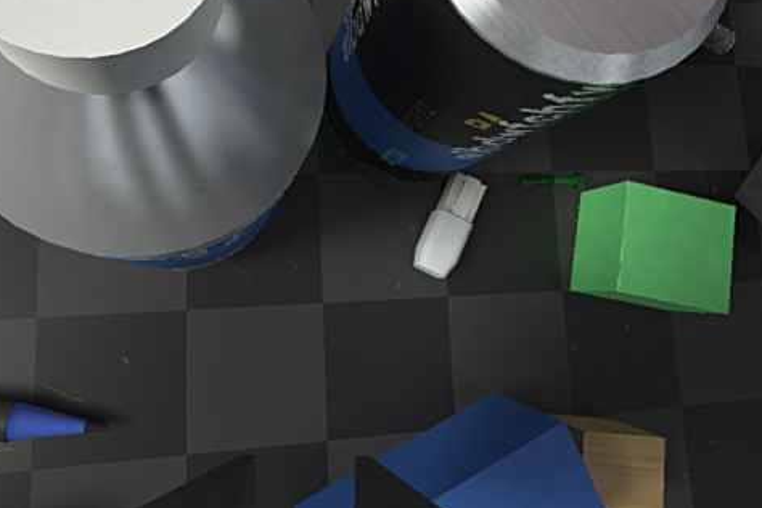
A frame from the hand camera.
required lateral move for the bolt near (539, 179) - Right
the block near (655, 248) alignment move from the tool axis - Right by 109 mm and up by 32 mm
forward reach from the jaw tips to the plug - 91 mm
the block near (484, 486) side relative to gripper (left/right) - Right
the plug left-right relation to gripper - Right
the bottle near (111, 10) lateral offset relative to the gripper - Left by 15 mm
